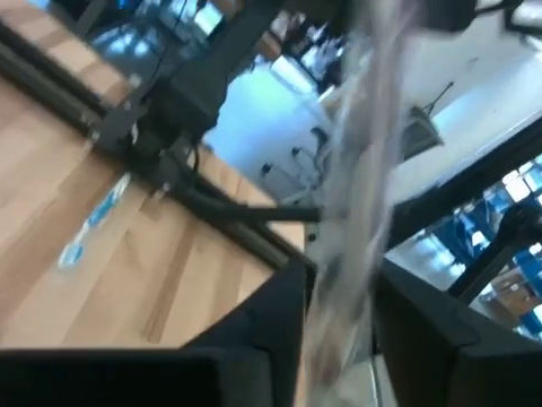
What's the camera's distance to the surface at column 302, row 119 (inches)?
approx. 153.7 in
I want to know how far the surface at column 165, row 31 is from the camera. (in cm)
approx. 255.4 cm
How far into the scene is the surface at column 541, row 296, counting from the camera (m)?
approx. 4.601 m
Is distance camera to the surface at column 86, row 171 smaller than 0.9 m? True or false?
true
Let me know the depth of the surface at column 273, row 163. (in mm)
approx. 2874 mm
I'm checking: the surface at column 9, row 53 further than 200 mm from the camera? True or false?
true
